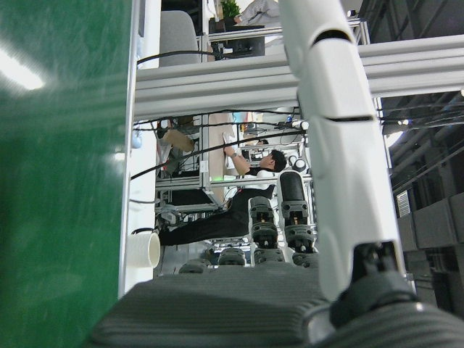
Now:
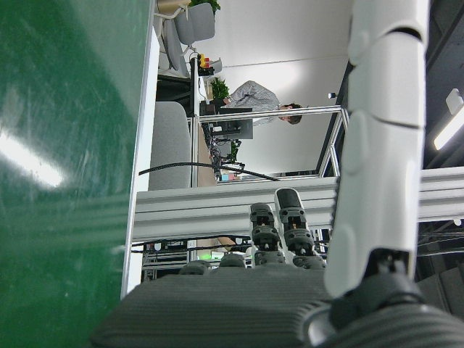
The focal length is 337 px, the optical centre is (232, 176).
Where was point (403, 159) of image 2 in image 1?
moved
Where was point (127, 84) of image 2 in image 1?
out of view
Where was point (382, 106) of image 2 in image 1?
moved
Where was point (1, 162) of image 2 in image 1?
out of view
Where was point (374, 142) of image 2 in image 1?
moved
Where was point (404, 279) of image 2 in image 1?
on the gripper
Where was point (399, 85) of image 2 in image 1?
moved
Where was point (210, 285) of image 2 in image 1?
on the gripper
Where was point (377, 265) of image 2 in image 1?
on the gripper
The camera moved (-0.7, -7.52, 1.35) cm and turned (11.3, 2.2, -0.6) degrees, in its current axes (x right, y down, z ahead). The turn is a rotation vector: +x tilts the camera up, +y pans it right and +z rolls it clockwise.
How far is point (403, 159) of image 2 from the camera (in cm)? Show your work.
In image 1: it moved, so can't triangulate
Depth by eye ≈ 6.3 cm
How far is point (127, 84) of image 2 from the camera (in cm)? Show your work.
In image 1: out of view, so can't triangulate
Depth by eye ≈ 30.5 cm
